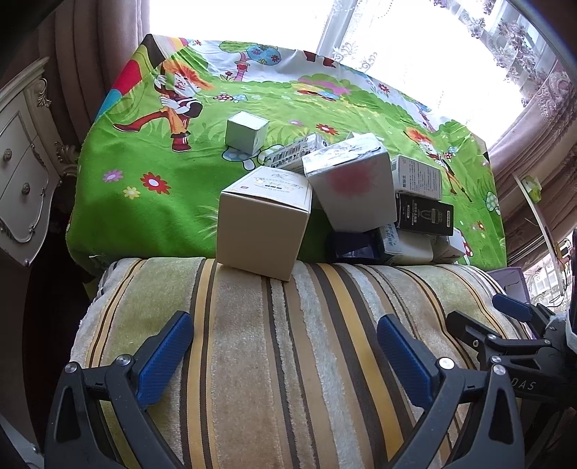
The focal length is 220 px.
- What's the 3D distance the spot at pixel (341, 109) to the beige carton at pixel (265, 224)?
a. 43.9 centimeters
b. 27.1 centimeters
c. 71.0 centimeters
- a.
- What's the distance from my viewpoint to the beige carton at pixel (265, 224)?
a. 7.4 centimeters
b. 20.2 centimeters
c. 33.5 centimeters
d. 12.2 centimeters
- d.
- Is the distance from the camera to the spot at pixel (173, 380) greater than the distance to the spot at pixel (333, 211)?
a. Yes
b. No
- b.
- Of the spot at pixel (244, 238) and the spot at pixel (314, 61), which lies nearer to the camera?
a. the spot at pixel (244, 238)
b. the spot at pixel (314, 61)
- a.
- What's the range from the camera to the spot at pixel (341, 109)?
a. 41.2 centimeters
b. 80.3 centimeters
- a.
- Let me check the distance from the spot at pixel (333, 211) to the spot at pixel (173, 380).
a. 35.1 centimeters
b. 17.0 centimeters
- b.
- When you look at this picture and think about how far things are from the camera, which would you say is nearer, the spot at pixel (334, 410) or the spot at pixel (318, 245)?
a. the spot at pixel (334, 410)
b. the spot at pixel (318, 245)
- a.
- In three-dimensional space, how far apart are the spot at pixel (314, 61) and the spot at pixel (244, 238)?
a. 98.5 centimeters
b. 27.3 centimeters
c. 41.8 centimeters
d. 64.2 centimeters
- d.
